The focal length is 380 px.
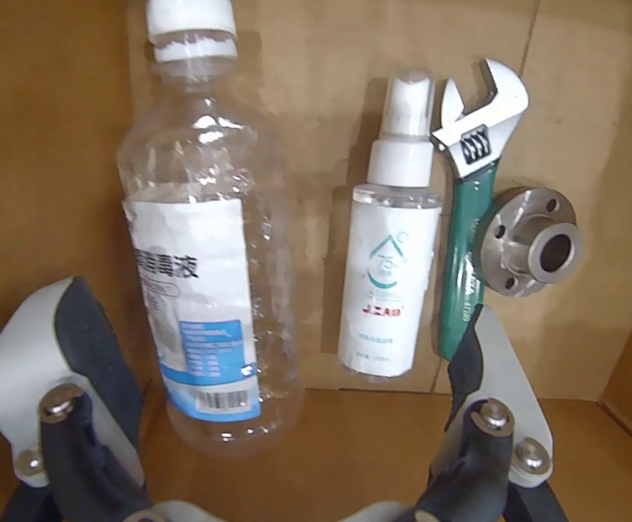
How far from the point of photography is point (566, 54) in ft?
0.596

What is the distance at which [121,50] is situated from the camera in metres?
0.156

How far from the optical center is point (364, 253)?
0.590 feet

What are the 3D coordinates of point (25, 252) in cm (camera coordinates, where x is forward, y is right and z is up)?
(10.3, -8.7, 0.3)

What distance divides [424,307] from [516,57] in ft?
0.423

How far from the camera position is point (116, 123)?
0.157 metres

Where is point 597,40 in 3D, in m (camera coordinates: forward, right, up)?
(0.180, 0.131, 0.103)

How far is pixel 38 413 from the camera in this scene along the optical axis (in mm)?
69

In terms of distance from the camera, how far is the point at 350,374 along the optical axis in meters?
0.224

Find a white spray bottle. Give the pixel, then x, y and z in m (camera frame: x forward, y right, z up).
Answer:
(388, 262), at (0.177, 0.033, -0.001)

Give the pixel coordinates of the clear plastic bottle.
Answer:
(205, 225)

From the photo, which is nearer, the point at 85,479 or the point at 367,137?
the point at 85,479

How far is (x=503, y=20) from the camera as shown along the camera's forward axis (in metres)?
0.174

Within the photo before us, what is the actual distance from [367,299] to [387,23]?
0.124 meters

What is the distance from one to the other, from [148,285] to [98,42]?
0.309ft

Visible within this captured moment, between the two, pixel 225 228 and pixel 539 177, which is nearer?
pixel 225 228

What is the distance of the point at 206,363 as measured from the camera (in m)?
0.141

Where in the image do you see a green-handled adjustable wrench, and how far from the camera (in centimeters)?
(463, 217), 19.9 centimeters

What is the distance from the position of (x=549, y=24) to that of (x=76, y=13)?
0.644 ft

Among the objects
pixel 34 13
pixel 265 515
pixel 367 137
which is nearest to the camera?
pixel 34 13

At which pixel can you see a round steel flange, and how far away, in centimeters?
[529, 242], 18.5 centimeters
